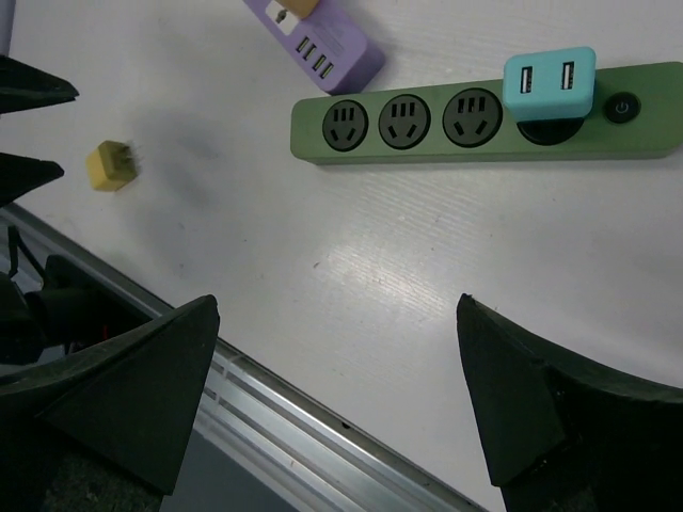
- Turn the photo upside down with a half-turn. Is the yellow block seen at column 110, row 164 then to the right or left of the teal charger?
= right
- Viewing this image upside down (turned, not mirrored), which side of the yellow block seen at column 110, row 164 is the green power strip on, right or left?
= left
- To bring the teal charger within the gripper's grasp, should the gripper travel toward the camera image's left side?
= no
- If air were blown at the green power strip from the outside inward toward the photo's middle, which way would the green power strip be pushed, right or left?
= left
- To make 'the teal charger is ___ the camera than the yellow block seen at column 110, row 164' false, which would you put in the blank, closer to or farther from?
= farther from
